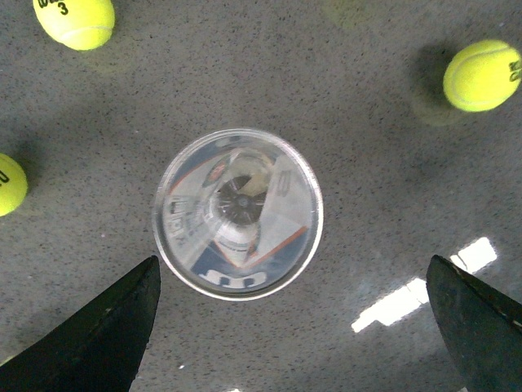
### Would moving the tennis ball located at (13,181) a bit to the left, as the camera sees it, bring it sideways closer to the yellow ball located at (483,75)?
no

### In image coordinates where y increases downward, which object has the smaller y value: the tennis ball located at (13,181) or the yellow ball located at (483,75)?
the yellow ball

### If this image were rotated 180 degrees, which side of the gripper would the yellow ball located at (483,75) be on, right or left?
left

### Were the photo printed and hung upside down on a wall, which of the yellow ball located at (483,75) or the tennis ball located at (13,181) would be seen nearer the floor?
the yellow ball

### Seen from the camera, would moving rightward make the gripper's sideways miss of the tennis ball located at (13,181) worse?
yes

